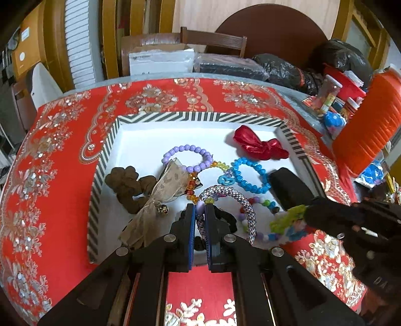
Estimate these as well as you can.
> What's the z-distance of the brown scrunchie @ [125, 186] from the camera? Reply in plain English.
The brown scrunchie @ [125, 186] sits about 17.3 cm away.
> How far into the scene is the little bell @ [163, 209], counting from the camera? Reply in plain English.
It's about 17.3 cm away.
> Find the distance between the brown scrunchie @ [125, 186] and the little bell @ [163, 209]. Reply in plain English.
approx 5.4 cm
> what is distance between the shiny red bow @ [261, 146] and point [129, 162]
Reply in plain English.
About 21.1 cm, straight-line.
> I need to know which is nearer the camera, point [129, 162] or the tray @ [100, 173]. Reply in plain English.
The closer one is the tray @ [100, 173].
